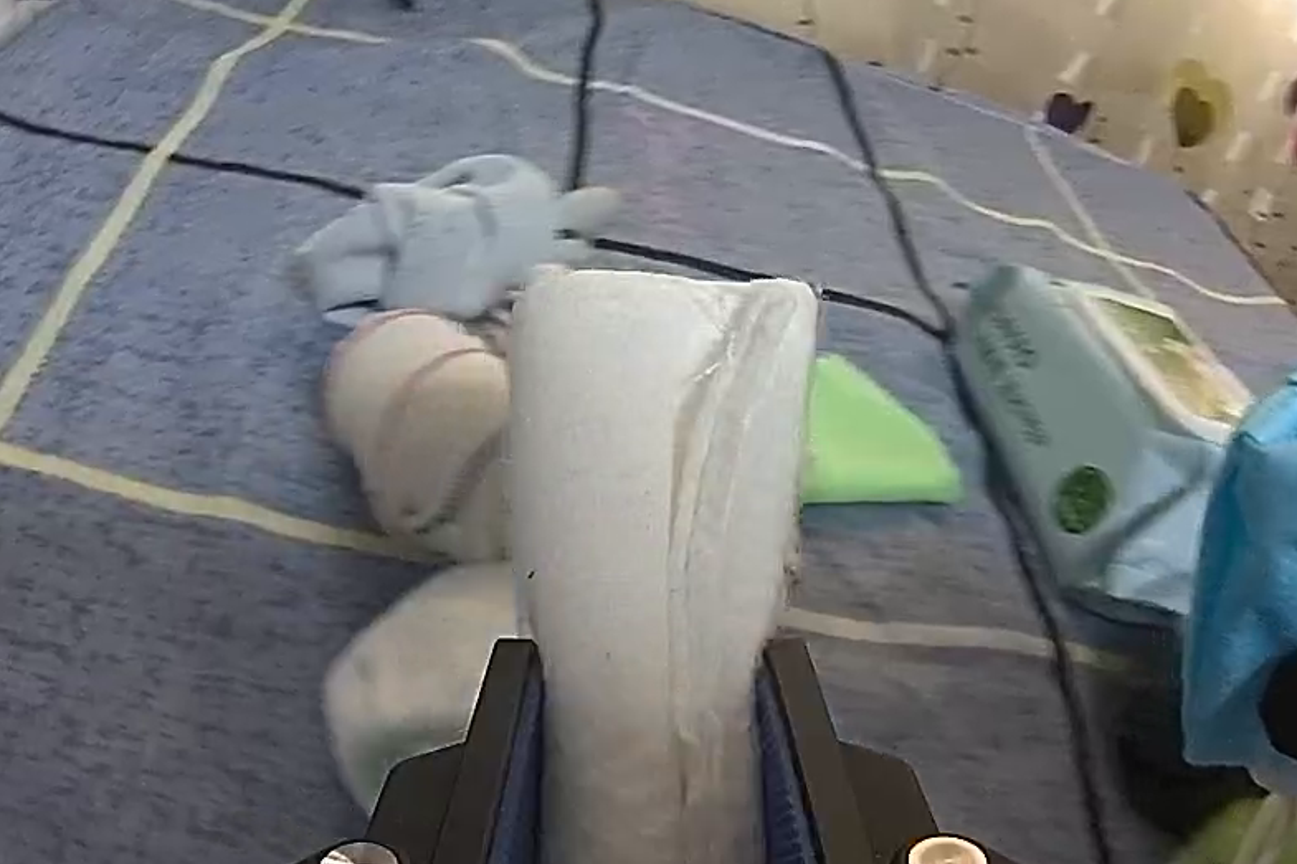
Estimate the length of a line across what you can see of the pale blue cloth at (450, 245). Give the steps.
Actual span ≈ 10.6 cm
Edges: (306, 291), (614, 194)
Span in the image = sqrt((614 - 306)^2 + (291 - 194)^2) = 323 px
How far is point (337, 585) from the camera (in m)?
0.244
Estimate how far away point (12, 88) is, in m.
0.346
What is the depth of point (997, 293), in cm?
38.7
